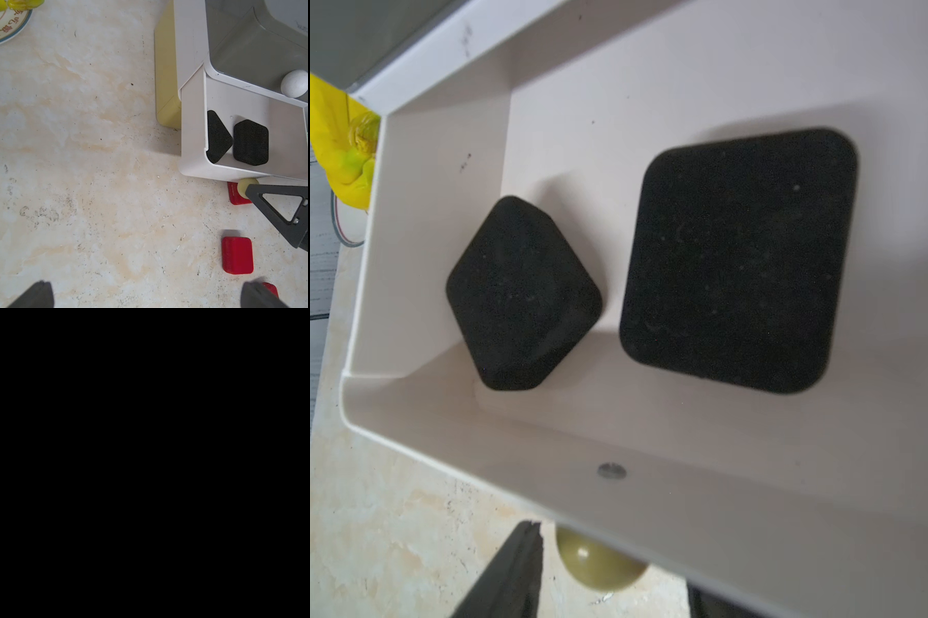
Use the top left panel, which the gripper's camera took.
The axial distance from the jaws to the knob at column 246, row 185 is 17.4 centimeters.
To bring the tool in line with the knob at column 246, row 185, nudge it right.
